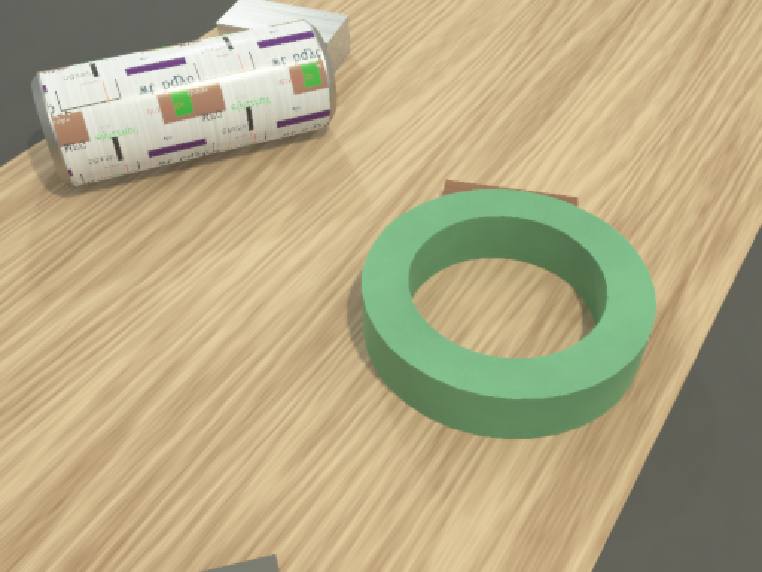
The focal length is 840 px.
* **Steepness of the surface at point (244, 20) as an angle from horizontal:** 2°
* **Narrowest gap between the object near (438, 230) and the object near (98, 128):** 8 cm
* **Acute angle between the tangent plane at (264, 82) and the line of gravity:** 35°
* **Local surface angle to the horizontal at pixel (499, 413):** 90°
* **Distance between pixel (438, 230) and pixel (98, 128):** 16 cm
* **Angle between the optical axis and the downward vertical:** 44°
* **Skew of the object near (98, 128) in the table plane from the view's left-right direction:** 22°
